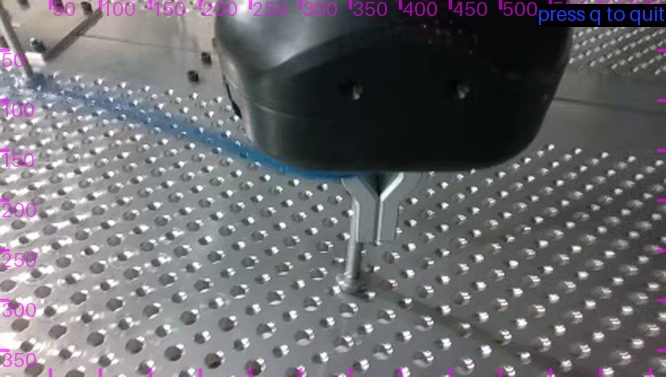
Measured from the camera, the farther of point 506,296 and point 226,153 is point 226,153.
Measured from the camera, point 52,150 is 33.1 cm away.
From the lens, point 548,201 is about 32.1 cm away.
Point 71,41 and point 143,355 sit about 33.1 cm from each other.
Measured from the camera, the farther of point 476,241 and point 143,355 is point 476,241.
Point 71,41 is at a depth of 43.3 cm.
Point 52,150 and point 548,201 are 34.0 cm apart.
